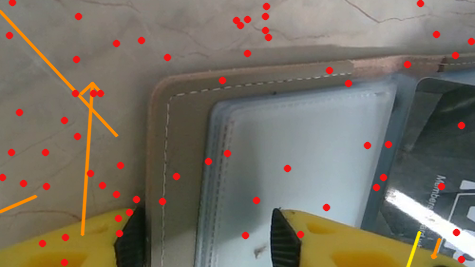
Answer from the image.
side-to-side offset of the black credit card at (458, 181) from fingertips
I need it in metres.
Maybe 0.076 metres to the right.
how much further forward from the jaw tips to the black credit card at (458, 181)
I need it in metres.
About 0.020 metres along the axis.
